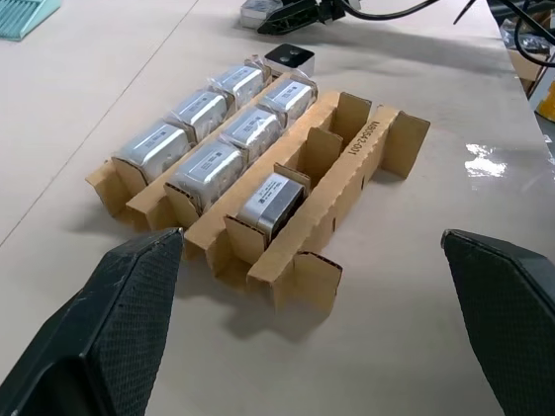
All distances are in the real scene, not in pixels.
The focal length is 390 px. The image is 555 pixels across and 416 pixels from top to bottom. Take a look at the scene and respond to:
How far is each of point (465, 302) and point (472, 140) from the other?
11.18 inches

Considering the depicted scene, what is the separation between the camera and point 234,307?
22.4cm

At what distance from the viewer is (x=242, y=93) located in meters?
0.299

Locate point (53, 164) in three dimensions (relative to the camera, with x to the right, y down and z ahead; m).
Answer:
(-0.170, -0.033, 0.294)

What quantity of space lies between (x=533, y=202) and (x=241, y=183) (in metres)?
0.219

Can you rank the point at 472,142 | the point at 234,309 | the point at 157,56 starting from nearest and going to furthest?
the point at 234,309, the point at 472,142, the point at 157,56

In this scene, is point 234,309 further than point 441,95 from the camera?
No

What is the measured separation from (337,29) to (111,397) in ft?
1.584

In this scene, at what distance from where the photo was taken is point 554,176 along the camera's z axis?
31.0 centimetres

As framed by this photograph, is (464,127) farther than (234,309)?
Yes

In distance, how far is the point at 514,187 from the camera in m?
0.300

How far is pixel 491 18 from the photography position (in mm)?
499

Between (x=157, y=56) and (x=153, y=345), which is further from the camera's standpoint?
(x=157, y=56)

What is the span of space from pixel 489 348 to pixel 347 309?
0.147 m

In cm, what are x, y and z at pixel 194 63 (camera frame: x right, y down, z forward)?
(-8.6, -14.9, 40.3)

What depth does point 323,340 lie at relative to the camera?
21.1cm

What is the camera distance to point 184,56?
41.1cm

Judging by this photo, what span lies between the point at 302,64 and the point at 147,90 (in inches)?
5.82

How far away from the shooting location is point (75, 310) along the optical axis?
6.3 centimetres

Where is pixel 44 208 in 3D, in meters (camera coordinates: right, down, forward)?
(-0.160, 0.001, 0.264)

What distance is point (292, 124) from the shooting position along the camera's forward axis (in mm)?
282

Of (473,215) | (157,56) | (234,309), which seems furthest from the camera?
(157,56)
